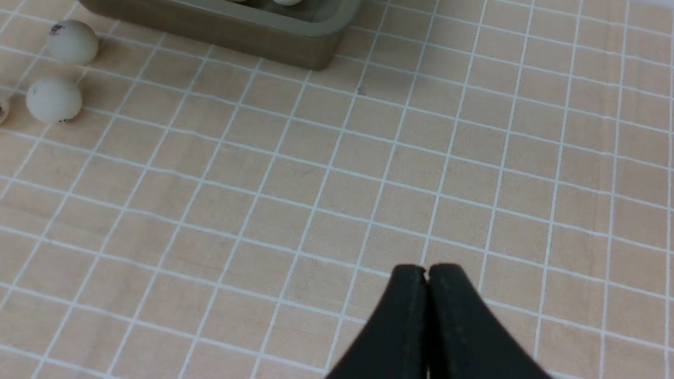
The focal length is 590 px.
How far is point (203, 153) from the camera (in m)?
0.50
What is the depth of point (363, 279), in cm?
45.3
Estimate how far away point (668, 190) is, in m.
0.51
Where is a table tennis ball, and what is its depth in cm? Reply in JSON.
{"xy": [53, 96], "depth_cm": 47.7}
